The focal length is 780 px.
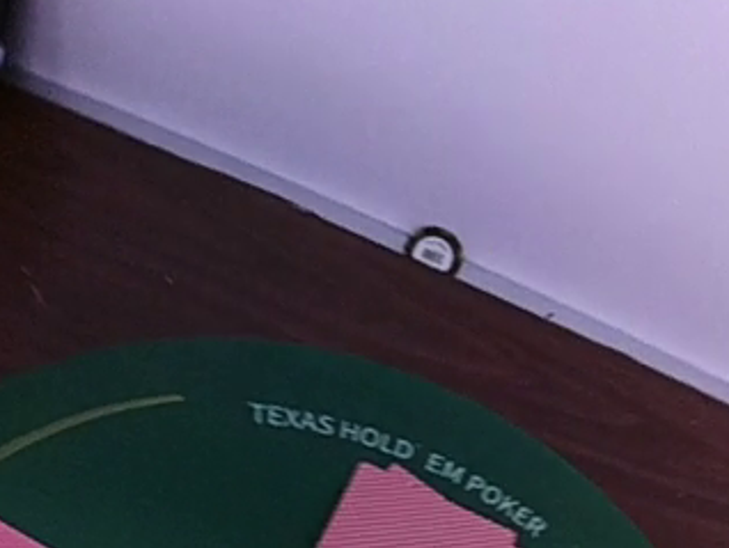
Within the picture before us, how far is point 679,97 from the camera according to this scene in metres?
0.406

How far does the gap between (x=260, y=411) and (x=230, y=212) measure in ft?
0.472

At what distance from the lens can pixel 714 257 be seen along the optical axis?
464 millimetres

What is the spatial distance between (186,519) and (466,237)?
0.885 ft

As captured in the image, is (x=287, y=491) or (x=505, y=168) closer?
(x=287, y=491)

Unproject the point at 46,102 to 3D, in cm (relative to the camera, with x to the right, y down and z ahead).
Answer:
(-22.1, -12.0, 50.3)

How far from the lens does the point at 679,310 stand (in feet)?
1.639

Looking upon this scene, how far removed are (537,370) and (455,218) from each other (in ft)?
0.381

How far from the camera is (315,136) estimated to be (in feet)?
1.659

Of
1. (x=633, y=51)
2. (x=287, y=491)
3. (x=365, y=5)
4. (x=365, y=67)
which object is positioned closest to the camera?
(x=287, y=491)

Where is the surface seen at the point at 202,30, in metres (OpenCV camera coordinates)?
(-0.105, -0.156, 0.478)

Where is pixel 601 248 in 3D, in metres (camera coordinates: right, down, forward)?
(0.154, -0.017, 0.490)

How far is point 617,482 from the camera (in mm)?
421

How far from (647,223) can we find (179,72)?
12.64 inches

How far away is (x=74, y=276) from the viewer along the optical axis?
41.6 centimetres

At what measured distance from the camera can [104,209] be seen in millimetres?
455

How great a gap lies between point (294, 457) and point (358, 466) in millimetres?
33

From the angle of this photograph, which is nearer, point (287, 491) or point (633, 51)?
point (287, 491)

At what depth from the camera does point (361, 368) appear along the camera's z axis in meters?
0.427

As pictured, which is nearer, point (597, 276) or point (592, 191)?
point (592, 191)

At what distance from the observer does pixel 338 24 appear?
1.468 feet

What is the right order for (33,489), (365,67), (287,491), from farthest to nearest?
(365,67)
(287,491)
(33,489)

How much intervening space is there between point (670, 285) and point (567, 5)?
0.667 ft
